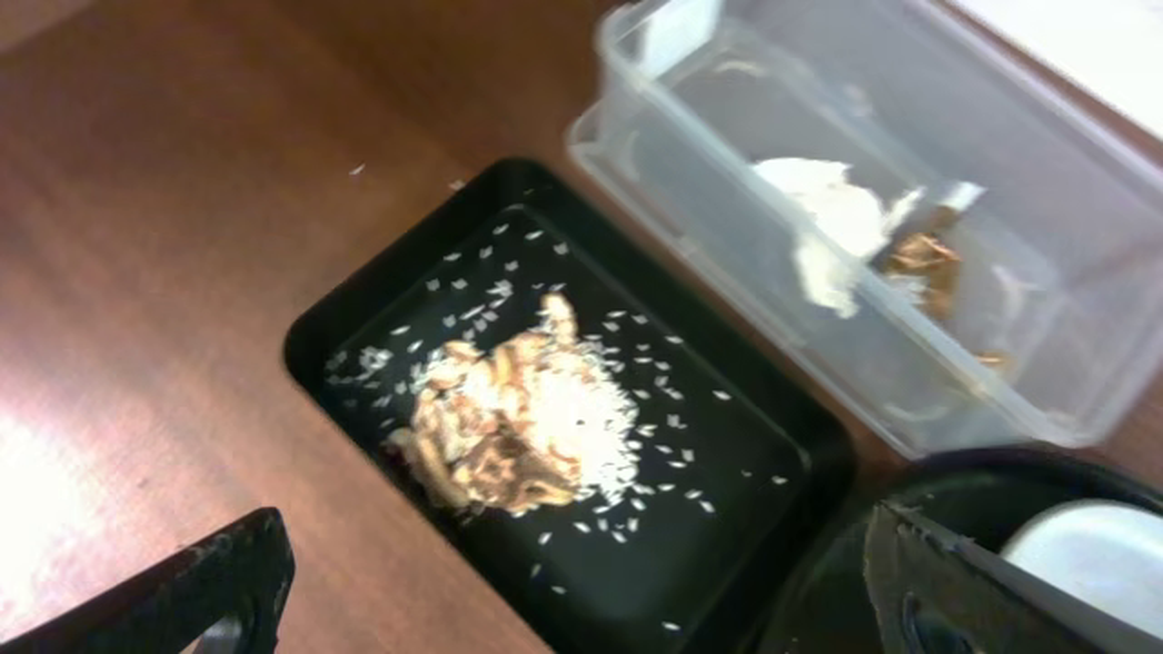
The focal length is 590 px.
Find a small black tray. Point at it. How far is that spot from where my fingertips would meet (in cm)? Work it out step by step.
Where the fingertips would meet: at (576, 537), depth: about 9.5 cm
Small black tray: at (700, 565), depth: about 32.6 cm
Forward = object depth - fingertip depth = 32.6 - 9.5 = 23.1 cm
Right of the fingertips: about 6.6 cm
Down from the fingertips: about 9.8 cm
Total distance = sqrt(forward^2 + right^2 + down^2) = sqrt(23.1^2 + 6.6^2 + 9.8^2) = 25.9 cm
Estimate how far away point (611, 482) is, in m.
0.335
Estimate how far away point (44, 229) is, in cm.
35.1
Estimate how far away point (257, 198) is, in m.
0.374
